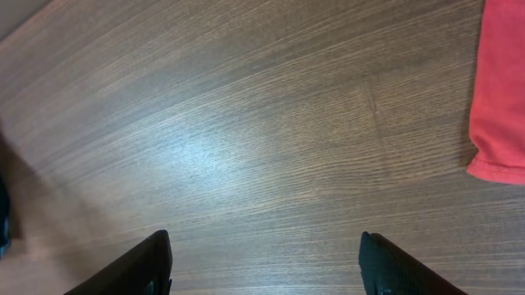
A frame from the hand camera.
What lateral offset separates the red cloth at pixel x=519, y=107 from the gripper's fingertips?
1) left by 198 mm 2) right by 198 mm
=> 2) right by 198 mm
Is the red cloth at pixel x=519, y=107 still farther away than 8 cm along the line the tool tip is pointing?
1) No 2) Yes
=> 2) Yes
